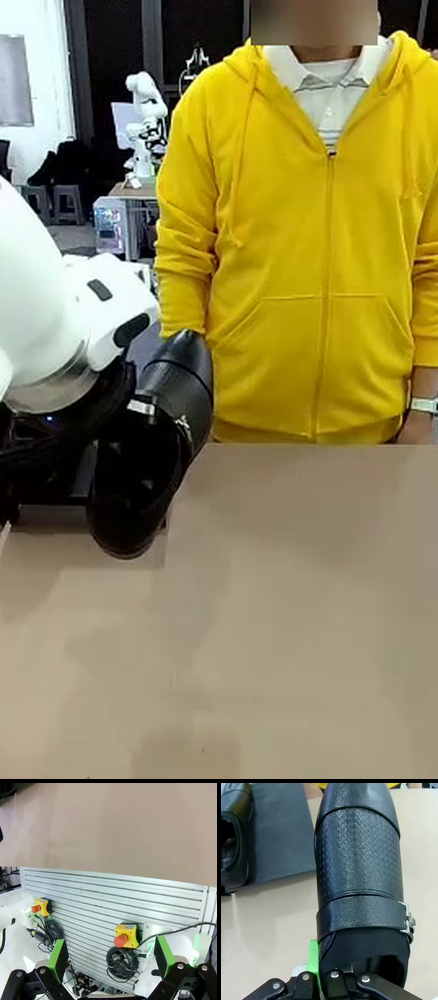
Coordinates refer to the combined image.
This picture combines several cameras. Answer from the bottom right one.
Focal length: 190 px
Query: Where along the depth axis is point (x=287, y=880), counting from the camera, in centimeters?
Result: Point (x=287, y=880) sits about 44.1 cm away.
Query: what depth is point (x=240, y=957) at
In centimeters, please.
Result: Estimated at 38.3 cm.
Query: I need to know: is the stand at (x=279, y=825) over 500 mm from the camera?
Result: no
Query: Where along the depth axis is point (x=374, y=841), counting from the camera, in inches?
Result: Roughly 5.2 in.
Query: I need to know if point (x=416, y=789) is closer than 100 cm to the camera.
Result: yes
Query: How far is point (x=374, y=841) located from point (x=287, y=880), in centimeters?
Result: Approximately 33.4 cm.
